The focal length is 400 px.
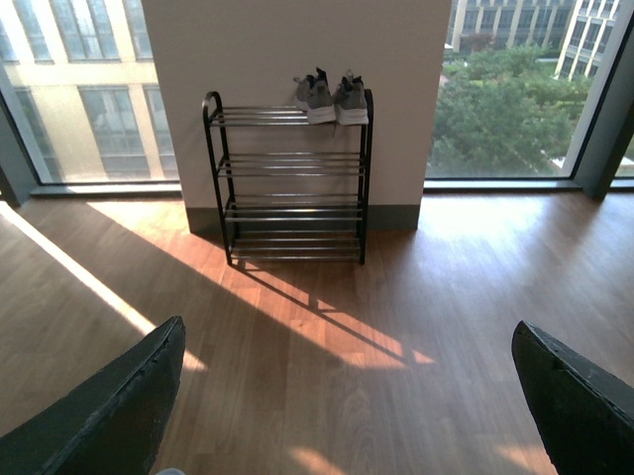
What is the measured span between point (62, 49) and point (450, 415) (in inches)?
72.06

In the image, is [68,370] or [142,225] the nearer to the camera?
[68,370]

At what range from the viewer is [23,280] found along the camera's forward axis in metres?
1.287

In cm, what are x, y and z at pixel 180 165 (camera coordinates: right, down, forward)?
(-48.2, -27.1, 139.1)

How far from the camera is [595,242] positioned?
58.21 inches

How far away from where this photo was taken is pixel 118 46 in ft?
4.946

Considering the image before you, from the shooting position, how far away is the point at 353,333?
1092mm

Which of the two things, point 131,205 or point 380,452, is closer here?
point 380,452

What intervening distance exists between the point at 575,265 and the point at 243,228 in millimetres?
1201

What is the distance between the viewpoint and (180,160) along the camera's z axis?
138.1 centimetres

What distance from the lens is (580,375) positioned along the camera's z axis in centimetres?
7.8

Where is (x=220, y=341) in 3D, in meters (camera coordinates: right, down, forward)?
(-0.262, 0.270, 1.064)

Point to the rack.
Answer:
[287,187]

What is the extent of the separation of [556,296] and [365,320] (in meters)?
0.619

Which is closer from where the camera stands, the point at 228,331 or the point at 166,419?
the point at 166,419

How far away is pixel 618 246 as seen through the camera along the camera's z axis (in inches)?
57.19

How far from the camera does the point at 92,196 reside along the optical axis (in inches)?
70.21

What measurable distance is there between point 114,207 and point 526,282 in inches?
65.01
